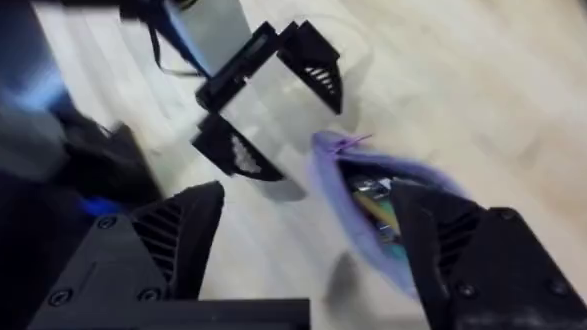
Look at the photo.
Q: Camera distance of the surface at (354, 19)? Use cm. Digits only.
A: 52.4
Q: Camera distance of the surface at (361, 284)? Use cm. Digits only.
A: 41.6
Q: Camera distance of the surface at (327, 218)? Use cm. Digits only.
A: 45.1
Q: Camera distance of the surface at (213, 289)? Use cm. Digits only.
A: 47.5
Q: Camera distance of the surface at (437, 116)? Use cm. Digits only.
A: 44.5
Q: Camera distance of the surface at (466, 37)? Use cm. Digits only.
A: 46.6
